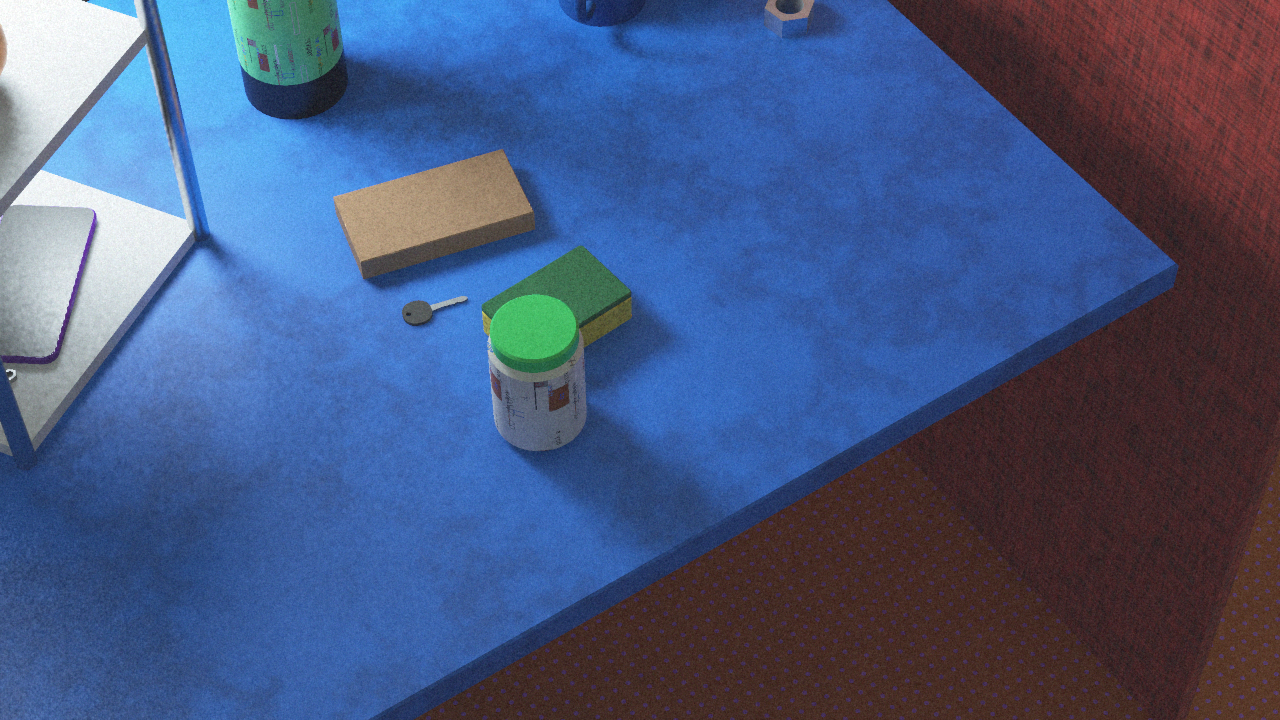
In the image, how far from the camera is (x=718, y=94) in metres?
1.946

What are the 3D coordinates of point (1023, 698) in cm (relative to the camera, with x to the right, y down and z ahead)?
(44.0, 38.8, 263.1)

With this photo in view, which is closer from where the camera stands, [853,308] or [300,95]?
[853,308]

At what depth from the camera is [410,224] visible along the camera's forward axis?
1.826 meters

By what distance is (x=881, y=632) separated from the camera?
2.688 m

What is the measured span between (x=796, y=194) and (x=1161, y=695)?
97.9cm

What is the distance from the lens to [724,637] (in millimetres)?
2686

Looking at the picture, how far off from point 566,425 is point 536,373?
68 mm

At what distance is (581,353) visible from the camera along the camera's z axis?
1655 mm

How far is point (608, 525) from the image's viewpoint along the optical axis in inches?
65.64

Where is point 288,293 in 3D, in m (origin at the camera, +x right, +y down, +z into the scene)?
(-0.277, -0.052, 1.810)

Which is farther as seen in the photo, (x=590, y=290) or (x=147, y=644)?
(x=590, y=290)

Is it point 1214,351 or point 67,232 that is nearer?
point 67,232

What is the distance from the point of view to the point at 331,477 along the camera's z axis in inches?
66.80

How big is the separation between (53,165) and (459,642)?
23.12 inches

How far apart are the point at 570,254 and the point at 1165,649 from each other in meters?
1.042

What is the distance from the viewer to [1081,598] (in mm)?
2630
